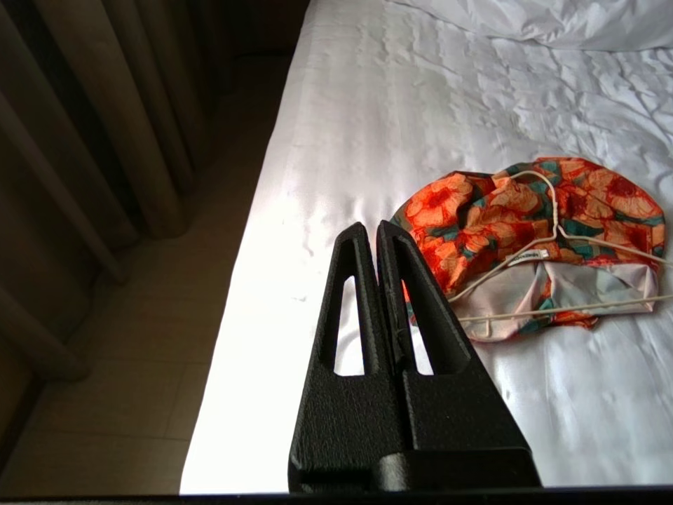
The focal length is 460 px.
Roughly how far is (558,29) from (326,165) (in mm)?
652

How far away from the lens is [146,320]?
54.19 inches

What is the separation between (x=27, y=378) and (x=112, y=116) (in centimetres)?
74.0

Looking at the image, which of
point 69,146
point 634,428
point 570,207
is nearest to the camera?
point 634,428

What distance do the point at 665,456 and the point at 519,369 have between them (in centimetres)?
16.5

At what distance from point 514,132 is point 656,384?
0.491 meters

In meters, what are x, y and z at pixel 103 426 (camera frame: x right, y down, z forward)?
(-0.609, 0.453, 1.156)

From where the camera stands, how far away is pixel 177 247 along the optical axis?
157.4 centimetres

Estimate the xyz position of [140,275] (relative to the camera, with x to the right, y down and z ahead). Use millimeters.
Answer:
(-658, 79, 1500)

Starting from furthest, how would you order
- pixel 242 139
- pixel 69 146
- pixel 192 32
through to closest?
pixel 242 139 > pixel 192 32 > pixel 69 146

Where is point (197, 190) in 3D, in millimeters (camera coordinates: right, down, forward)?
(-550, -243, 1775)

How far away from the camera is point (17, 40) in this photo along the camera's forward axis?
2.626ft

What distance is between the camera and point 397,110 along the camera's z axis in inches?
35.13

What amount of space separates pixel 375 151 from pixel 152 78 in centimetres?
74.9

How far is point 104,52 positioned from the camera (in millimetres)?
938

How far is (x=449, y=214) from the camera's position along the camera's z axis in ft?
2.033

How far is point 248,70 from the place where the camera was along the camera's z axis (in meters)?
2.210

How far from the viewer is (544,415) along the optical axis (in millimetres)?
514

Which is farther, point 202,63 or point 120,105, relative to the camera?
point 202,63

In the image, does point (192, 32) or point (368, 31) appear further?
point (192, 32)

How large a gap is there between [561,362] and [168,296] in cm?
120.4

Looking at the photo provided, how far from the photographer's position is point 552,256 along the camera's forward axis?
24.16 inches

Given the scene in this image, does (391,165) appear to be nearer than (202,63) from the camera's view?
Yes
